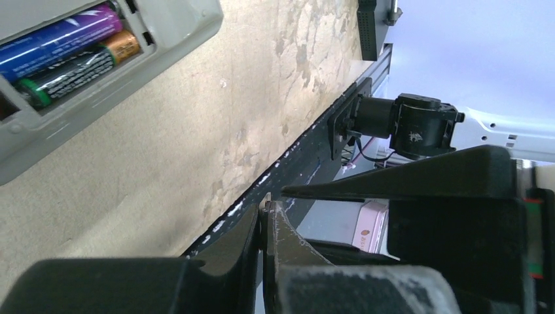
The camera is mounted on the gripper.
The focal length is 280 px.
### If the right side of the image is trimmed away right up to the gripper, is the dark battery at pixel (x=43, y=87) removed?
No

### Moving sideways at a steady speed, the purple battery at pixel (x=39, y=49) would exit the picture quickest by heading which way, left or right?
Left

